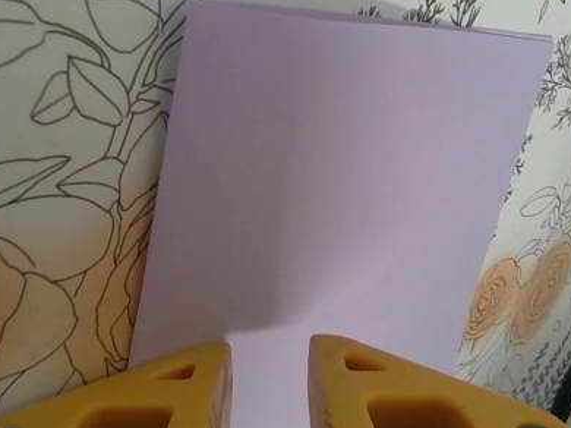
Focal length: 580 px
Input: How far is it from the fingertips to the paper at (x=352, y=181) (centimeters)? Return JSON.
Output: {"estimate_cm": 3.3}
